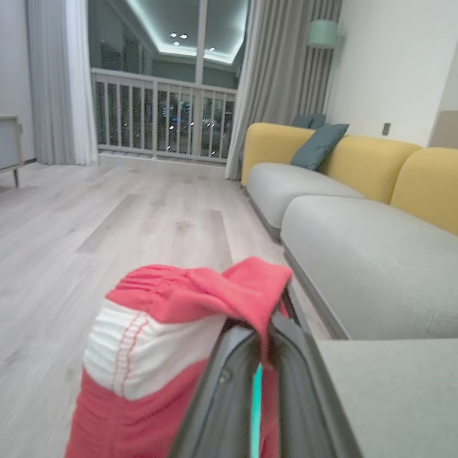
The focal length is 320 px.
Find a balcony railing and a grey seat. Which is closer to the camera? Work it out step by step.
Balcony railing: at (163, 116), depth ≈ 407.0 cm
Grey seat: at (279, 182), depth ≈ 201.9 cm
Comparison: 201.9 < 407.0
Closer to the camera: grey seat
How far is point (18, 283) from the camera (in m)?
1.193
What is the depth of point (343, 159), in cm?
245.1
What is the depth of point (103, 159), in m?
3.809
